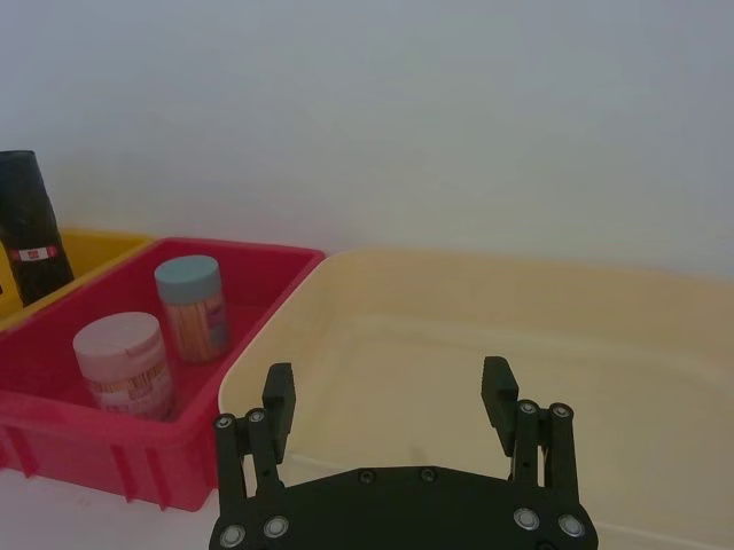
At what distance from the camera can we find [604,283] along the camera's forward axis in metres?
0.337

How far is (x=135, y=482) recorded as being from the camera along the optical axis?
25.6cm

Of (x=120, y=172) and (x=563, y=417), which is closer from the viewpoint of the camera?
(x=563, y=417)

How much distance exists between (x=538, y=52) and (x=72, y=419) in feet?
1.184

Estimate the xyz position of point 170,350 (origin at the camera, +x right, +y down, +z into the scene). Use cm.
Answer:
(-16.8, 6.5, 39.0)

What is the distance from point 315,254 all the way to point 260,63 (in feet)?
0.546

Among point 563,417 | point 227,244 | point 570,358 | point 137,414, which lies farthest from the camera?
point 227,244

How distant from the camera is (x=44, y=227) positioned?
0.398 metres

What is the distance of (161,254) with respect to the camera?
0.440 meters

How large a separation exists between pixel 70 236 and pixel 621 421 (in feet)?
1.749

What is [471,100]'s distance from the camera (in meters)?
0.327

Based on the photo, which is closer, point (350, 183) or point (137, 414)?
point (137, 414)

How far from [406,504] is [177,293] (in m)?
0.288

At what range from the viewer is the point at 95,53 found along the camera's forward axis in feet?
1.275

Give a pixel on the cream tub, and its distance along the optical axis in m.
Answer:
(516, 311), 0.370 m

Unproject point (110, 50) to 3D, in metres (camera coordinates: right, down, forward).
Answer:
(-0.217, -0.193, 0.384)

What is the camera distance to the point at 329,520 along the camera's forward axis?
0.331 ft

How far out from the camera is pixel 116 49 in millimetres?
382
